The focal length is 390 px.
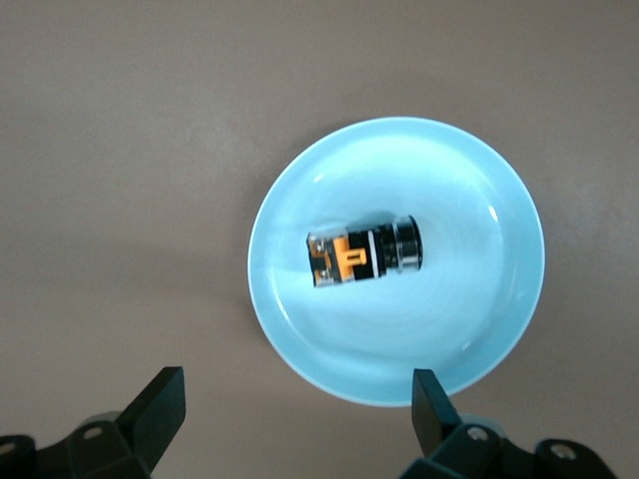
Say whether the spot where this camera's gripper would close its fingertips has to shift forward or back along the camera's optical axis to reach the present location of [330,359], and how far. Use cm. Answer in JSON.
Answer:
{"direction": "forward", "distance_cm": 10.2}

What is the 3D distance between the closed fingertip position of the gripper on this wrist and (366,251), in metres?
0.09

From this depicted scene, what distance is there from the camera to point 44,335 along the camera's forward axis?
274 mm

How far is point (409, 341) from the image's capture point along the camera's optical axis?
0.27 metres

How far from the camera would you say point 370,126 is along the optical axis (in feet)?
0.77

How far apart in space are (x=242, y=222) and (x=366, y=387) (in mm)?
141

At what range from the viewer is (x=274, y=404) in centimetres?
28.0

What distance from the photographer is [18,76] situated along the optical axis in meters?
0.25

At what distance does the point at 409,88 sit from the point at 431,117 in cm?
2.3

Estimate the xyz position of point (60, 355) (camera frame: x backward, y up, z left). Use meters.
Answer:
(-0.277, -0.081, 0.189)

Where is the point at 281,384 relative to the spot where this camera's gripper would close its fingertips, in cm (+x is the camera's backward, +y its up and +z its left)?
(-11.3, -3.9, 2.0)

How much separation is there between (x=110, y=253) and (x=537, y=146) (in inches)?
11.55

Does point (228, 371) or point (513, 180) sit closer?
point (513, 180)

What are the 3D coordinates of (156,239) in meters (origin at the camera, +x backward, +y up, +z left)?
(-0.261, 0.003, 0.113)

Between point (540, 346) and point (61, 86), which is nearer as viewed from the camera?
point (61, 86)

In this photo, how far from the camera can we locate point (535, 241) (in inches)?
9.45

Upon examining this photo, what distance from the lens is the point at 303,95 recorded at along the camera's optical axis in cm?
24.5

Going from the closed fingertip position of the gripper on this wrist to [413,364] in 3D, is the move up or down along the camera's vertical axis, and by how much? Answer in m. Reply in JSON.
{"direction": "down", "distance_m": 0.022}

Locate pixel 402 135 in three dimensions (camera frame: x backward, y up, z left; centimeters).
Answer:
(-23.9, 6.7, -5.0)

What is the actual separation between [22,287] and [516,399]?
36.0cm

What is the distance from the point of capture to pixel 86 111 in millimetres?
248

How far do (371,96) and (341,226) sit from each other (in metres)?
0.09

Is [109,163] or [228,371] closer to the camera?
[109,163]

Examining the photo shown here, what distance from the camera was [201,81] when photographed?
0.24m

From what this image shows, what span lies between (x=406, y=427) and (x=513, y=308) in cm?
11.6
